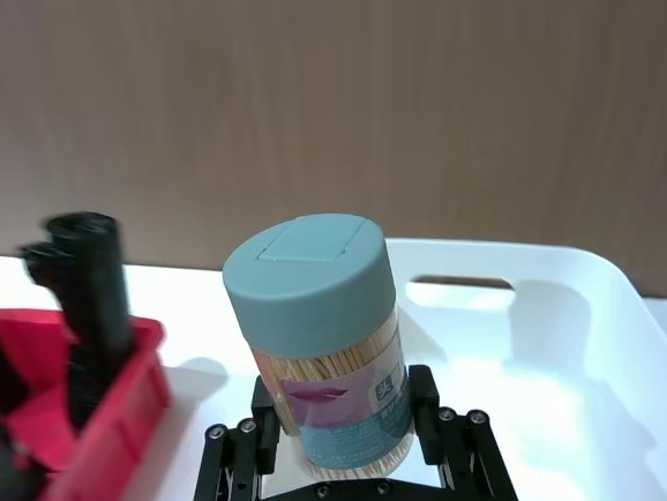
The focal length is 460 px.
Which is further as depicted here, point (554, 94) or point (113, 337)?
point (554, 94)

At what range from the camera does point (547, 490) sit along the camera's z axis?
29.7 cm

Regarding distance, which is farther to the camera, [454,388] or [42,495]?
[454,388]

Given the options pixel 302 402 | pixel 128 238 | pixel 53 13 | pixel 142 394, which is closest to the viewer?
pixel 302 402

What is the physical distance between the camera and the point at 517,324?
362 millimetres

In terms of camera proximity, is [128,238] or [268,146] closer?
[268,146]

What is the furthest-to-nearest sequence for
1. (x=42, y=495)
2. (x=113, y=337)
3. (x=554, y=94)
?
(x=554, y=94)
(x=113, y=337)
(x=42, y=495)

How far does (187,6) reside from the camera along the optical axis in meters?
0.368

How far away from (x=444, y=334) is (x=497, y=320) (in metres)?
0.044

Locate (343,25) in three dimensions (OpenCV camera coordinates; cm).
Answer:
(0.8, -17.8, 35.7)

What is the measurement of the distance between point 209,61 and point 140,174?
14.7 cm

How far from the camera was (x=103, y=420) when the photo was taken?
27.1 cm

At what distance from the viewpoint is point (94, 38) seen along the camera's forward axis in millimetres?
395

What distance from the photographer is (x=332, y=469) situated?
0.139m

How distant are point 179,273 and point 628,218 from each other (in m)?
0.461

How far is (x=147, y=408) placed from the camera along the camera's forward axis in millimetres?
330

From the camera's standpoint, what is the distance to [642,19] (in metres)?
0.320

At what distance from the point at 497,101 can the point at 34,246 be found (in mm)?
350

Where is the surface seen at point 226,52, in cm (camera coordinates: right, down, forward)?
(-9.1, -16.9, 38.4)

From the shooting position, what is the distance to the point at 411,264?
34.0cm

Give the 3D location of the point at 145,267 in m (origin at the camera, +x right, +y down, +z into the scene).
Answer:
(-0.221, 0.020, 0.535)

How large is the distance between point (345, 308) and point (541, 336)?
0.303m

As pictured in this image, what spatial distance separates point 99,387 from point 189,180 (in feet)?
0.733
